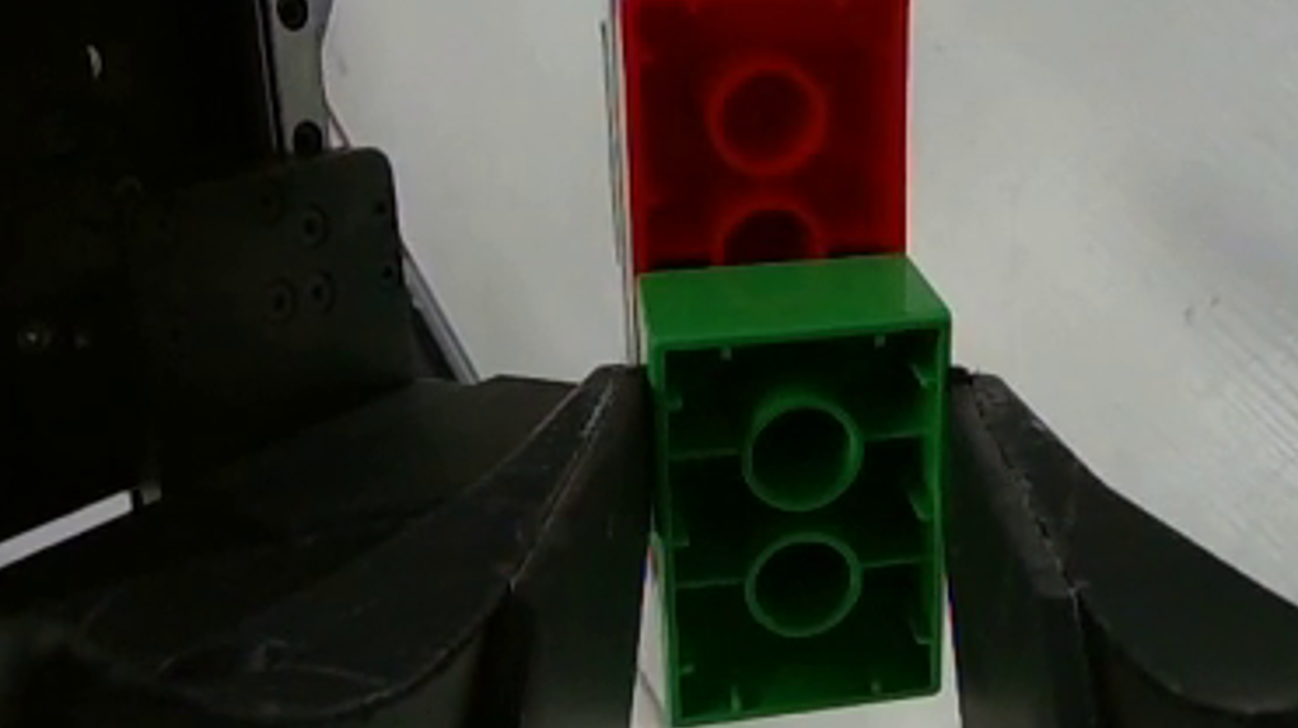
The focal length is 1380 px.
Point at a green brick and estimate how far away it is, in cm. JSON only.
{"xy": [795, 369], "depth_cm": 14.5}
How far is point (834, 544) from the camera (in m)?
0.14
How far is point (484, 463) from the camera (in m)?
0.18
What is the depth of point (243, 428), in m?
0.19
